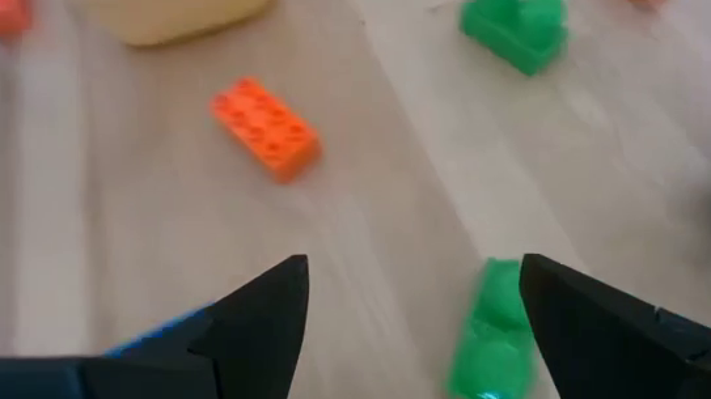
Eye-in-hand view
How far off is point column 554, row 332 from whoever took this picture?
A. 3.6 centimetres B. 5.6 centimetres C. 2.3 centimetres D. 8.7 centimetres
D
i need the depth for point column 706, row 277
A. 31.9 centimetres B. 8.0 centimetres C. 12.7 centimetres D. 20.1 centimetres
D
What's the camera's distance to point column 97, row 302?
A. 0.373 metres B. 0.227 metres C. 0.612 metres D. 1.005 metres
B
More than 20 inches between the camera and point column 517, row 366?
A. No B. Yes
A
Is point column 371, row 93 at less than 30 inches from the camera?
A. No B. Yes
B
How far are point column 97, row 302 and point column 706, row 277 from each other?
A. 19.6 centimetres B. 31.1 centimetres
B
